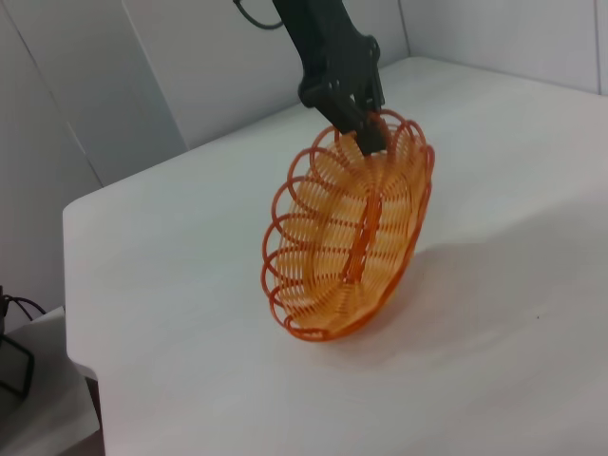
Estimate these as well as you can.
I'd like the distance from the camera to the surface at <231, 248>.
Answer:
~584mm.
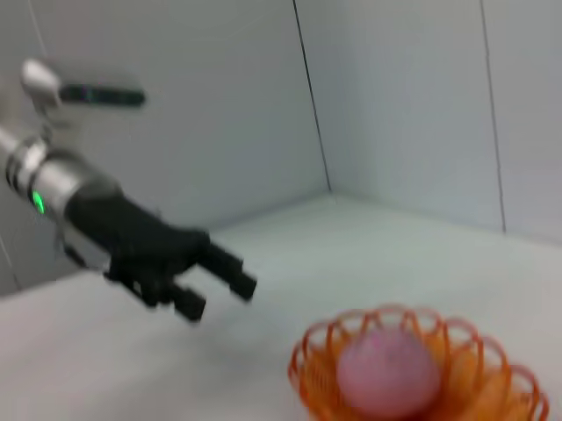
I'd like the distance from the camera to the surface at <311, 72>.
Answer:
~923mm.
